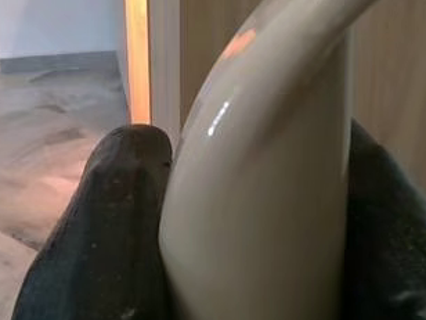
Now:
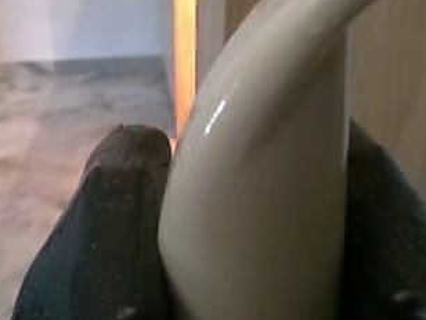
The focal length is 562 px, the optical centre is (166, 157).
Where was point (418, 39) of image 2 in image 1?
[403, 50]
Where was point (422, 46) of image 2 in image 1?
[408, 58]
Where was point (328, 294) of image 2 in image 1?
on the gripper
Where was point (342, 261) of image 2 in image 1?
on the gripper
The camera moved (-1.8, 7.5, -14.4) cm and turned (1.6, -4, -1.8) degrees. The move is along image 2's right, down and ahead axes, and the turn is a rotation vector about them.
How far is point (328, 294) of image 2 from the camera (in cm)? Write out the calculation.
Same point in image 1: it moves with the camera, so can't triangulate
Estimated depth ~ 6.2 cm
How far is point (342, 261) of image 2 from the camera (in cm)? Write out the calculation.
Same point in image 1: it moves with the camera, so can't triangulate
Estimated depth ~ 6.4 cm
